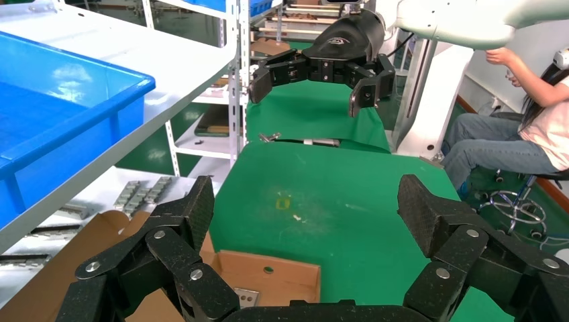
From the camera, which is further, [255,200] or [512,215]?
[512,215]

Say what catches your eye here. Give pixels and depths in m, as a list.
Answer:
- seated person (516, 127): 1.957 m

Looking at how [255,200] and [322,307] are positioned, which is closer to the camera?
[322,307]

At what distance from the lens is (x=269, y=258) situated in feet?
1.692

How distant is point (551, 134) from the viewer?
1.625 m

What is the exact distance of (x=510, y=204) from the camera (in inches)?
82.28

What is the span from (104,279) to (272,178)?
2.390 ft

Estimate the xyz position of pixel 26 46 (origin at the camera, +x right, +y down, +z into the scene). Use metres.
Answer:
(-0.338, -0.154, 0.378)

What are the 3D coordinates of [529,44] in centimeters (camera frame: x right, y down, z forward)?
(245.6, -121.0, 291.6)

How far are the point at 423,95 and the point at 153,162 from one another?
2046 millimetres

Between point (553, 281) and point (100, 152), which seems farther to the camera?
point (100, 152)

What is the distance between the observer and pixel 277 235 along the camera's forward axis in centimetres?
64.4

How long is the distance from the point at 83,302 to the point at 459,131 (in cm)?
248.8

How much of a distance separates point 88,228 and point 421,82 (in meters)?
2.066

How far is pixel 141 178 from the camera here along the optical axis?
95.7 centimetres

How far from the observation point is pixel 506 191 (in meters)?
2.188

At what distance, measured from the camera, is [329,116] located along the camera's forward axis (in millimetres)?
1522

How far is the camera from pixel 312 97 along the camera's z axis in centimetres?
147.7
